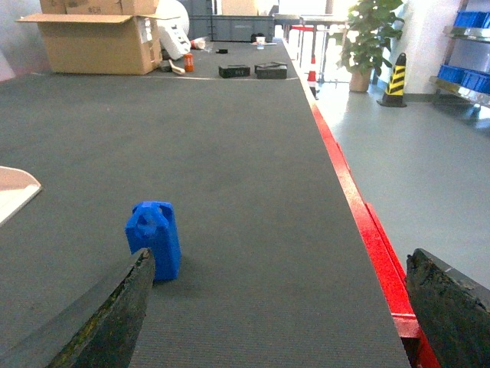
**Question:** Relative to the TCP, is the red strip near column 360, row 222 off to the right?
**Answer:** Yes.

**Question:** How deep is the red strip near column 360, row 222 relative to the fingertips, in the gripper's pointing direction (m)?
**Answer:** Approx. 0.308 meters.

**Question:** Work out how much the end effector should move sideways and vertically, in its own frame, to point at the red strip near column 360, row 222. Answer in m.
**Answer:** Right by 0.158 meters and down by 0.211 meters.

